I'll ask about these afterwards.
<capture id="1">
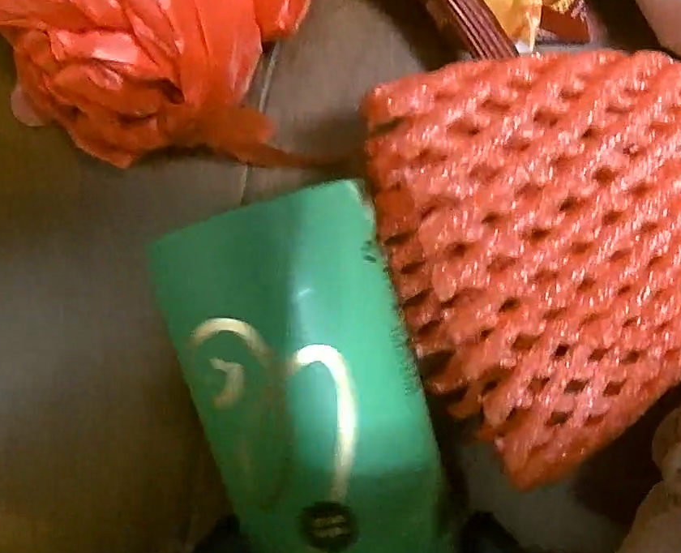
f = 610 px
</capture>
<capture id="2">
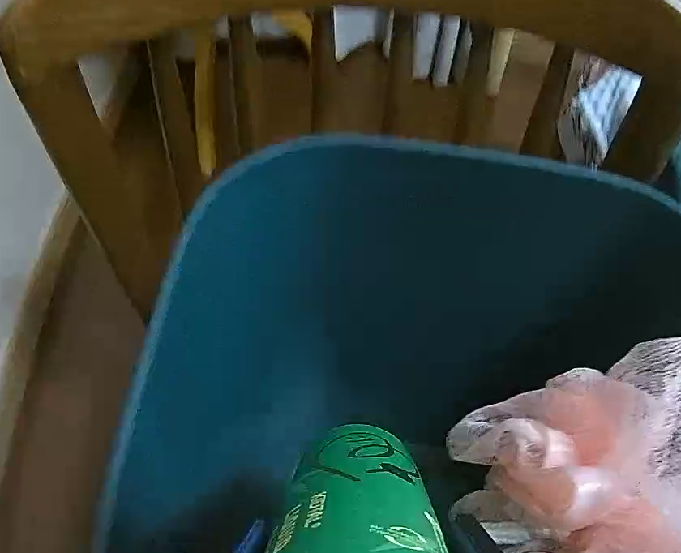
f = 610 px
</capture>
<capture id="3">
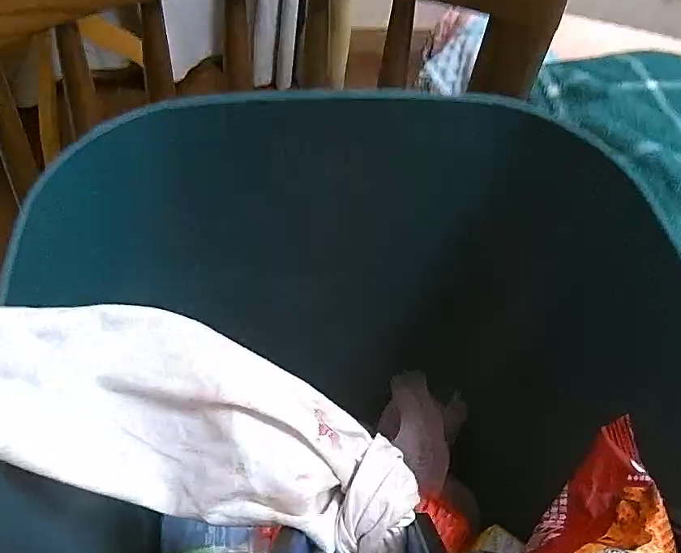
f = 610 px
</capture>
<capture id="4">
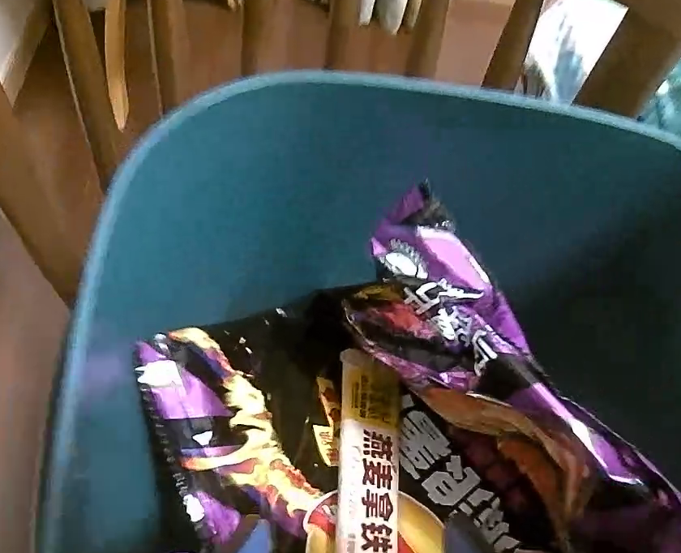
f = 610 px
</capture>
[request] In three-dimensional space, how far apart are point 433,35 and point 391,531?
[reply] roughly 29.8 centimetres
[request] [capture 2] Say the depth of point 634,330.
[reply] roughly 28.0 centimetres
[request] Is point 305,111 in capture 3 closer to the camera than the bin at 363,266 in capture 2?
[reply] yes
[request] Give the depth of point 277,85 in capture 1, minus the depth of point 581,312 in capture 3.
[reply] -11.8 centimetres
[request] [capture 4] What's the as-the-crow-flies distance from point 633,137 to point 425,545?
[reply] roughly 18.2 centimetres
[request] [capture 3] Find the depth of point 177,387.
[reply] roughly 13.1 centimetres
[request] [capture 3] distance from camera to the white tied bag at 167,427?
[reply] roughly 13.3 centimetres
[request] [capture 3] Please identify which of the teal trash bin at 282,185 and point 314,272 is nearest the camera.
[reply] the teal trash bin at 282,185
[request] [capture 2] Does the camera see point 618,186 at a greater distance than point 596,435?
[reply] yes
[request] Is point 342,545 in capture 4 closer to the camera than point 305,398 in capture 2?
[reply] yes
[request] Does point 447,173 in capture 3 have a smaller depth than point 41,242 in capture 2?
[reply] yes
